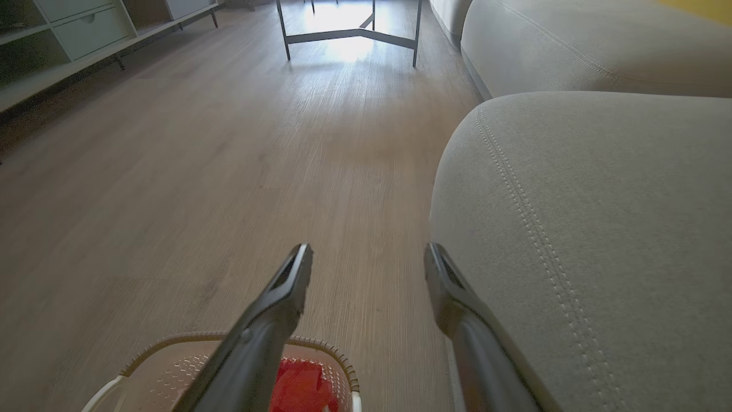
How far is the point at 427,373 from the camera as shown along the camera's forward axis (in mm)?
446

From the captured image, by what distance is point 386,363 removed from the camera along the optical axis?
0.463 meters

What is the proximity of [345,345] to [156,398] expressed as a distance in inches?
10.88

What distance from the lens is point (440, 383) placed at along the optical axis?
43.5cm

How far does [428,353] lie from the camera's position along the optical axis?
1.537 feet

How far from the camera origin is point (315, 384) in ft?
1.089

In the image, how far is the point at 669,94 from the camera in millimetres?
447

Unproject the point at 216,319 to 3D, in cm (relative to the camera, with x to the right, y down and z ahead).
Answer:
(-29.2, 23.6, 54.1)

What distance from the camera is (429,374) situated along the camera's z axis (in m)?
0.445

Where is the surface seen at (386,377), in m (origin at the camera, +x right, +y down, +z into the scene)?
(0.036, 0.289, 0.447)

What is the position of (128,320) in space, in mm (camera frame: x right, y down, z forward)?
(-482, 245, 548)

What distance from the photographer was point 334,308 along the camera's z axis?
54.3 centimetres

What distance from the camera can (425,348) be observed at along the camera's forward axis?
0.476m
